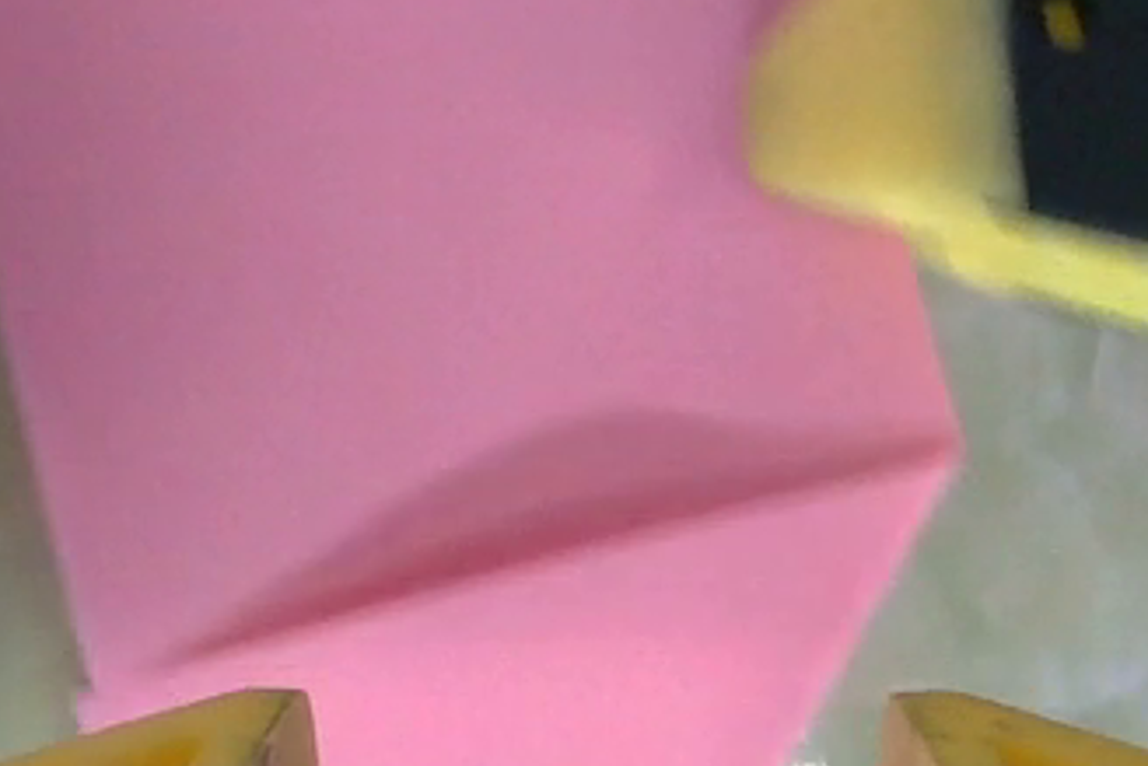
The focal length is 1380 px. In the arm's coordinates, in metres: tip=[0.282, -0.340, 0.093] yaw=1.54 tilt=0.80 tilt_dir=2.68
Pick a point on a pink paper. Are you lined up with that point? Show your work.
Pink paper: at (453, 410)
Going straight down, the gripper lands at: (366, 612)
Error right in the image ≈ 0.008 m
Error up in the image ≈ 0.022 m
Image right, in the arm's axes = (cos(yaw), sin(yaw)) = (cos(1.54), sin(1.54)) = (0.031, 1.000)
Image up, in the arm's axes = (-sin(yaw), cos(yaw)) = (-1.000, 0.031)
Move = error right × image right + error up × image up = 0.008 × (0.031, 1.000) + 0.022 × (-1.000, 0.031) = (-0.022, 0.009) m
New position = tip + move = (0.282, -0.340) + (-0.022, 0.009) = (0.260, -0.331) m
Distance to move = √((-0.022)² + 0.009²) = 0.024 m
Lined up (within 0.02 m)? 0.024 ≥ 0.02, so no
